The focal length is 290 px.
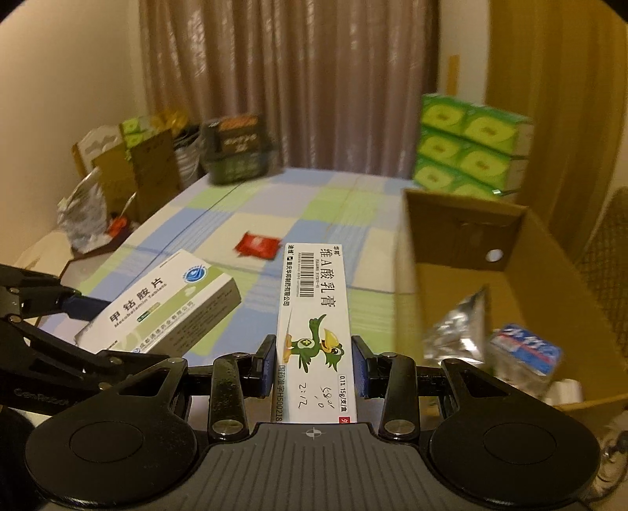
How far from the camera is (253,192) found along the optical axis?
2.302 ft

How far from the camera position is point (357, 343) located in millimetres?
127

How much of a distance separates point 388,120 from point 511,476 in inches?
64.00

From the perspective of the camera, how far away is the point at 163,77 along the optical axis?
1482 mm

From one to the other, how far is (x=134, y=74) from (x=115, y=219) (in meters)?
1.287

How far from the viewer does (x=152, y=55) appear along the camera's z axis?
4.504 feet

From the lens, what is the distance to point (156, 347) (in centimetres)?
16.2

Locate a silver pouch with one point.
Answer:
(459,326)

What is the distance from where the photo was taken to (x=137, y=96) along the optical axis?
1.563 meters

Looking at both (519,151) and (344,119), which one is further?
(344,119)

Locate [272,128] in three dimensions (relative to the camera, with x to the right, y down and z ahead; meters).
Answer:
(-0.216, -0.801, 1.505)

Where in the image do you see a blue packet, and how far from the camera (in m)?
(526,350), 0.233 m

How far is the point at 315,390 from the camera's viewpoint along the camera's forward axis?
11.7cm

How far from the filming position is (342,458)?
0.048 metres

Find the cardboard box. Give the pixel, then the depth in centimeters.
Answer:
[463,244], 42.5 centimeters

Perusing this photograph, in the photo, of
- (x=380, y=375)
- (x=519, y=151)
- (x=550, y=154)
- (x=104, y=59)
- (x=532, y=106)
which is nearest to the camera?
(x=380, y=375)

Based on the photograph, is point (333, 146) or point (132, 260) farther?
point (333, 146)

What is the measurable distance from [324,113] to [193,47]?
0.944 meters

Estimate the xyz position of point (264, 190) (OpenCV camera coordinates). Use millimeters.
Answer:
(-115, -200, 706)

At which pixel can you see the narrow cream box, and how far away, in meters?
(314, 315), 0.144 meters

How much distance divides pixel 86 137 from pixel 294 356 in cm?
167.0
